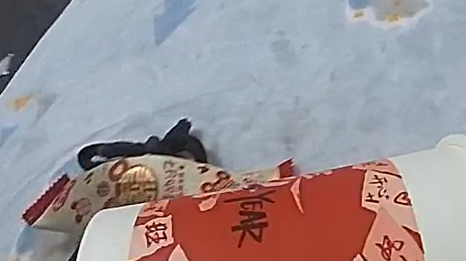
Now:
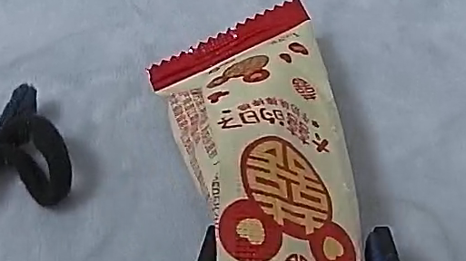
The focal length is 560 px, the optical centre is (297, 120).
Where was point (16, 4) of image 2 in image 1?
[173, 71]
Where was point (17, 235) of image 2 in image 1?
hidden
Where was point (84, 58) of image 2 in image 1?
[217, 107]
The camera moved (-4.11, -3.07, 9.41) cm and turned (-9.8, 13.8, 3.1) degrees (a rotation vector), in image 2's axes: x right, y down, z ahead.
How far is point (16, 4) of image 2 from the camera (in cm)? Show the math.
In image 1: (173, 71)
Lens distortion: too large to triangulate
Estimated depth ≈ 19.5 cm
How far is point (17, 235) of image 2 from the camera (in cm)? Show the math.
In image 1: hidden, so can't triangulate
Estimated depth ≈ 14.4 cm
